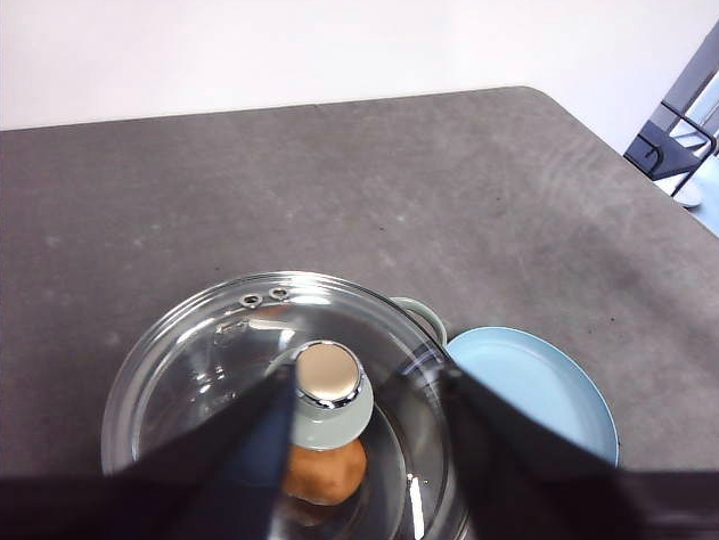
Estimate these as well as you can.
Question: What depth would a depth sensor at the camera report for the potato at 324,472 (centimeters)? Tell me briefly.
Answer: Somewhere near 34.8cm.

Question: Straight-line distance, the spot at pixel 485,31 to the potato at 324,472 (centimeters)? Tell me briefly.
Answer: approx 83.3cm

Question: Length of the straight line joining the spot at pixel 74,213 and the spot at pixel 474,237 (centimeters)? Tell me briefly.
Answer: ~50.1cm

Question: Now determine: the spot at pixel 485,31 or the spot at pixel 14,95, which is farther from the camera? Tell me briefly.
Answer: The spot at pixel 485,31 sits farther back.

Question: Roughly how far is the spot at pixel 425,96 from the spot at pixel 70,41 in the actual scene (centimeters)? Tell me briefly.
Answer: About 58.8cm, straight-line.

